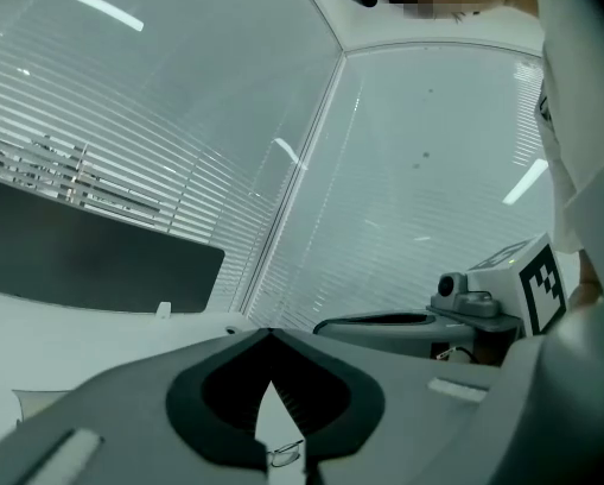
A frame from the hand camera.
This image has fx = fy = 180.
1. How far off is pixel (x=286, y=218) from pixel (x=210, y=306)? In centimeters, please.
47.2 centimeters
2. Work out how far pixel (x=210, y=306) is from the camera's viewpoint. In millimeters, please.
591 millimeters
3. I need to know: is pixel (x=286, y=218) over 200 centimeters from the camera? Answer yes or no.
no
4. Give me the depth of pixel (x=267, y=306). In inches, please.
27.8 inches
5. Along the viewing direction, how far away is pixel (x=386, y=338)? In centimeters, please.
8.3 centimeters
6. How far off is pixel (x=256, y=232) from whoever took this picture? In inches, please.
27.3 inches
